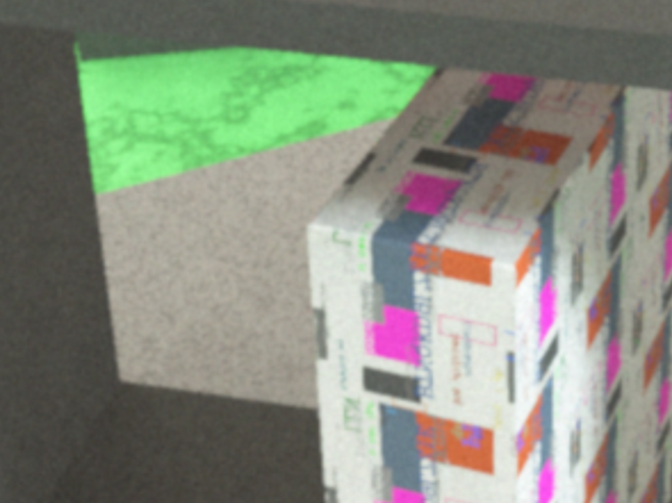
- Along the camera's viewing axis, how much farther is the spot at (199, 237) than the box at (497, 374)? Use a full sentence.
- Measured from the camera, the spot at (199, 237) sits behind the box at (497, 374) by 0.400 meters.
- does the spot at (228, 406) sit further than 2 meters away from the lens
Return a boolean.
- False
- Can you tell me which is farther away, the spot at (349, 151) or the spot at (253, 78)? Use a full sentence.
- Between the spot at (349, 151) and the spot at (253, 78), the greater distance from the camera belongs to the spot at (253, 78).
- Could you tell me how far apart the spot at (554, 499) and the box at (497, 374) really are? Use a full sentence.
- A straight line from the spot at (554, 499) to the box at (497, 374) would be 0.075 meters long.
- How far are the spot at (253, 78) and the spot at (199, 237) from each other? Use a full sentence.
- Between the spot at (253, 78) and the spot at (199, 237), the distance is 1.489 meters.
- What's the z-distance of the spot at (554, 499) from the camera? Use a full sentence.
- Seen from the camera, the spot at (554, 499) lies at a depth of 0.587 meters.
